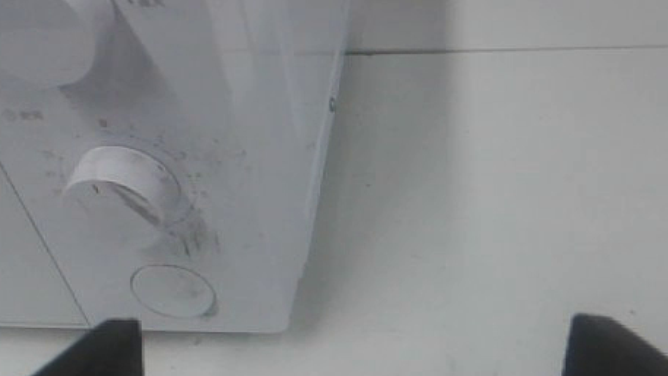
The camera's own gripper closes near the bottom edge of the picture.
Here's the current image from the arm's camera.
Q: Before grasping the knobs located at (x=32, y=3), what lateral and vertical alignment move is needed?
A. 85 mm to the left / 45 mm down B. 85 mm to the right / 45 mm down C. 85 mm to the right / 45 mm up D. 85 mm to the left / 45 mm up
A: D
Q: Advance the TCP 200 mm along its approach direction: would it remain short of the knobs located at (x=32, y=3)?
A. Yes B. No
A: B
